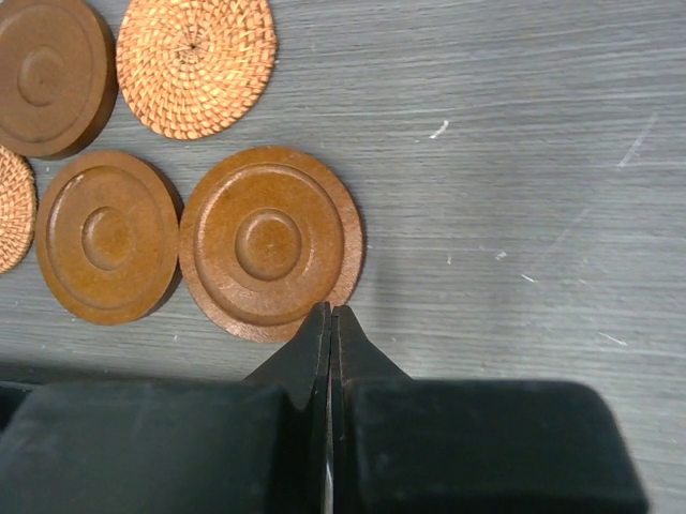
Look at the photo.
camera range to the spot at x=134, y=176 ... 25.5 centimetres.
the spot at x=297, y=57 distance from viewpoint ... 23.7 centimetres.
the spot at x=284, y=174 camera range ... 23.1 centimetres.
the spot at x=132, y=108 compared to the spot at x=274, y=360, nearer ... The spot at x=274, y=360.
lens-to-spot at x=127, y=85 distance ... 26.0 centimetres.
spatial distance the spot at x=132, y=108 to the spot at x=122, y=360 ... 16.1 centimetres.
